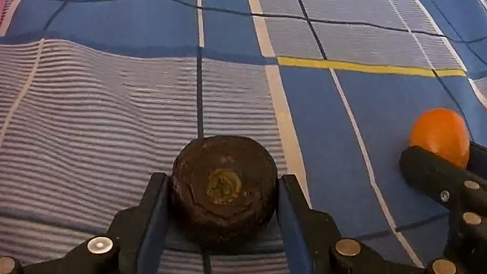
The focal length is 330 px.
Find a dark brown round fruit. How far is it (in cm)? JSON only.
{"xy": [223, 179], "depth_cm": 11.1}
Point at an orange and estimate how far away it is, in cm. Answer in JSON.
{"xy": [438, 130], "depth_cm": 13.6}
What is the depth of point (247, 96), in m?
0.169
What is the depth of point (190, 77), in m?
0.173
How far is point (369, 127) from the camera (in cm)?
16.5
